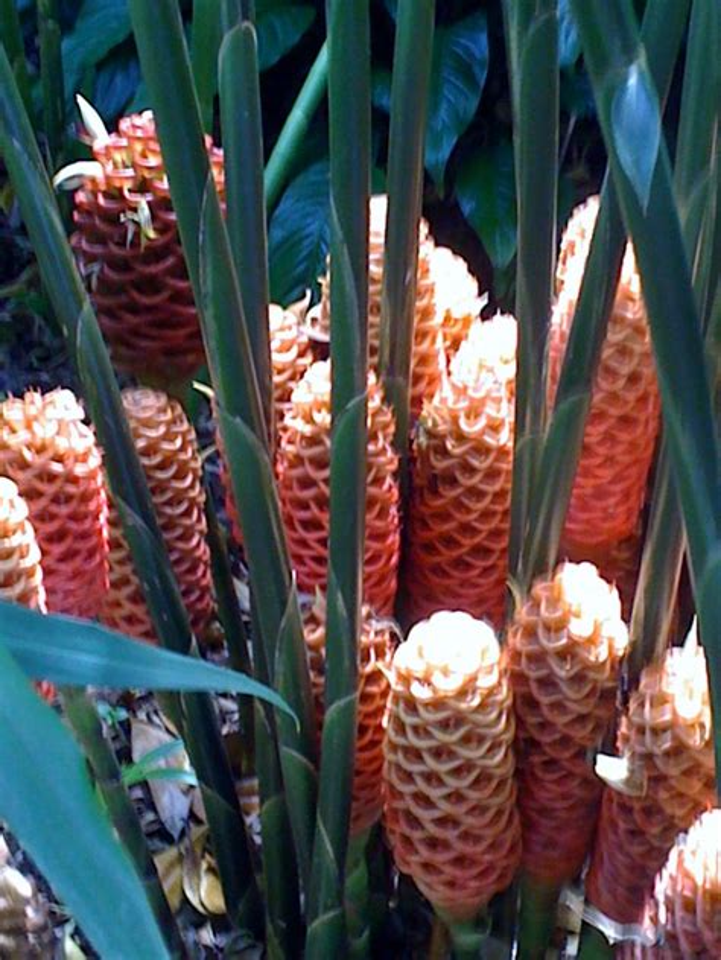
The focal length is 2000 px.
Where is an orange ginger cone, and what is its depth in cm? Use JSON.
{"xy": [610, 400], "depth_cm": 121.0}
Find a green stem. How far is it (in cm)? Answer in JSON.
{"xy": [248, 195], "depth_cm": 115.0}
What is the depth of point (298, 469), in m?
1.240
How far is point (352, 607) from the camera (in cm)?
116.0
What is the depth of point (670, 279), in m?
0.890
